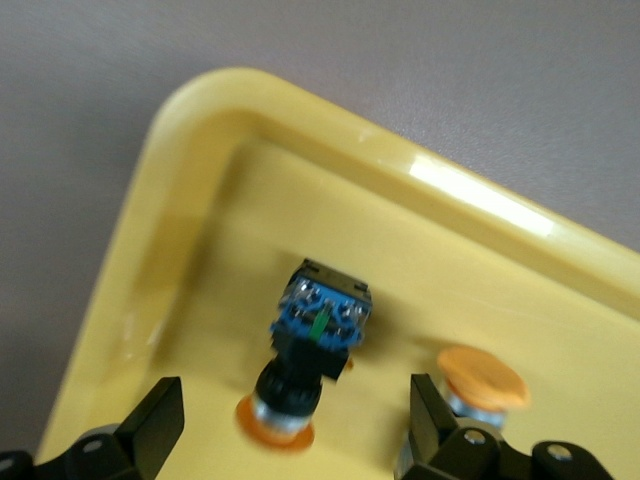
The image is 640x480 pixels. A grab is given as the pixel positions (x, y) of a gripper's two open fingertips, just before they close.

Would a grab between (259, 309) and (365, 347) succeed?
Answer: Yes

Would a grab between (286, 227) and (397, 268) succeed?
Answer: No

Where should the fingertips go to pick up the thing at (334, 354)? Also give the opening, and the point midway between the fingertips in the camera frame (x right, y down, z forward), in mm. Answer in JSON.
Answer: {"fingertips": [[252, 327], [358, 369]], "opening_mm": 53, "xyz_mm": [-8, 50, 181]}

